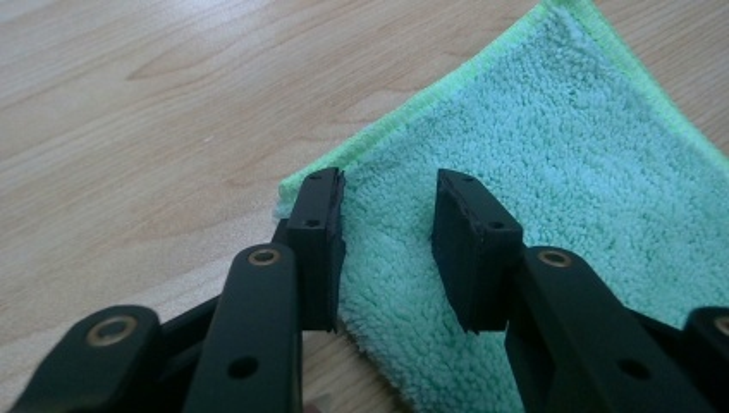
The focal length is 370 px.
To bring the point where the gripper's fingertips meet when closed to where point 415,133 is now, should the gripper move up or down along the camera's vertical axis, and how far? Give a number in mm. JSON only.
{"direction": "up", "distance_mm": 18}

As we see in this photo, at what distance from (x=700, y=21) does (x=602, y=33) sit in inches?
2.31

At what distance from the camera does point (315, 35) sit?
0.463 ft

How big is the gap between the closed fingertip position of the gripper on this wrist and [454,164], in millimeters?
24

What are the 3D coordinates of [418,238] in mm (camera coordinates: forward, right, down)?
(103, 15, 9)

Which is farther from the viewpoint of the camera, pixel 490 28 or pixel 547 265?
pixel 490 28

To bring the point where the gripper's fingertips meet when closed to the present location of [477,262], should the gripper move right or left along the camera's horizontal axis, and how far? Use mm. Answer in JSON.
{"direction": "right", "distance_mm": 18}

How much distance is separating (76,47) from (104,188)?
0.059 m

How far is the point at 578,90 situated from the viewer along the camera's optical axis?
0.126 m

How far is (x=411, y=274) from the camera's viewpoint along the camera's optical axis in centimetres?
9.9

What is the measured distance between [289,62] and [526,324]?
0.379 feet

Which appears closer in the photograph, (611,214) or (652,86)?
(611,214)

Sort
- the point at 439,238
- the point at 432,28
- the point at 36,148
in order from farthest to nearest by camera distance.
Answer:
the point at 432,28 → the point at 36,148 → the point at 439,238

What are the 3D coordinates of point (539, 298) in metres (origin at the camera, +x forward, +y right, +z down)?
(0.063, 0.030, 0.016)

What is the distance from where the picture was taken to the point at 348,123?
0.128 metres

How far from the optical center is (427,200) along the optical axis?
0.106 m

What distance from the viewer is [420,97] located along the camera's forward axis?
120mm

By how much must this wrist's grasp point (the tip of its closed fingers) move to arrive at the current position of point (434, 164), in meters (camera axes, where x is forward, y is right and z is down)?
(0.003, 0.016, -0.008)

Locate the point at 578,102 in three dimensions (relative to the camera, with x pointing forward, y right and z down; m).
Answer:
(0.124, 0.072, -0.035)

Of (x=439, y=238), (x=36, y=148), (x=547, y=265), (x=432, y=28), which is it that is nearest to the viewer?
(x=547, y=265)

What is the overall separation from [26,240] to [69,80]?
57mm

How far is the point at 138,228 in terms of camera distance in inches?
4.40

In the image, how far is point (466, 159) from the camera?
113 millimetres

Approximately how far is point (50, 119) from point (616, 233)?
0.181 m

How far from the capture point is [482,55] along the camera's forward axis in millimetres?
130

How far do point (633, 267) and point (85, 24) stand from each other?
0.200 m

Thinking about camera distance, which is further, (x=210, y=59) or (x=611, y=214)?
(x=210, y=59)
